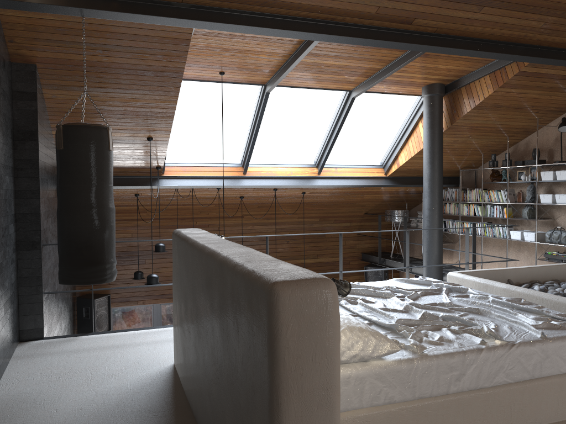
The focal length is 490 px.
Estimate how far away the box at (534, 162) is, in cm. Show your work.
Opposite edges: (524, 162), (546, 161)
Actual size ~ 33.2 cm
Size in pixels = sqrt((546 - 524)**2 + (162 - 161)**2) = 22 px
Depth = focal length * actual size / size in pixels = 490 * 33.2 / 22 = 739.5 cm
